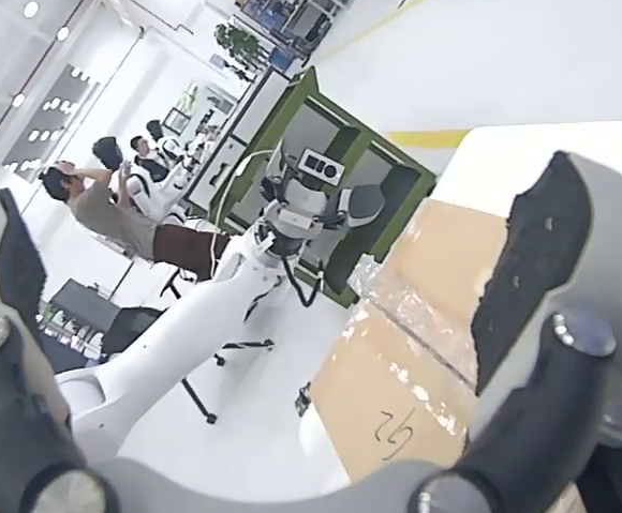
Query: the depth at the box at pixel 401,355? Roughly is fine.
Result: The box at pixel 401,355 sits about 46 centimeters away.
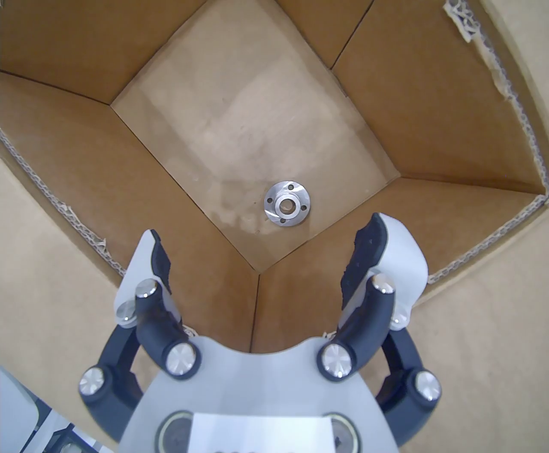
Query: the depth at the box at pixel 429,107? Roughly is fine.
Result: The box at pixel 429,107 sits about 13 centimeters away.
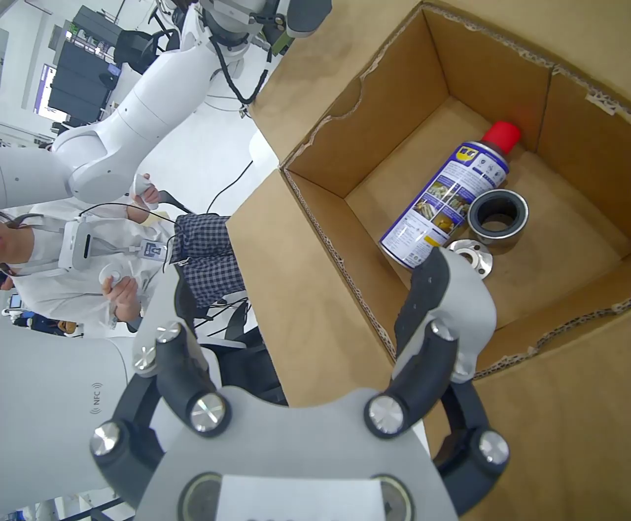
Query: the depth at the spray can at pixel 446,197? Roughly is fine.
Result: The spray can at pixel 446,197 sits about 26 centimeters away.
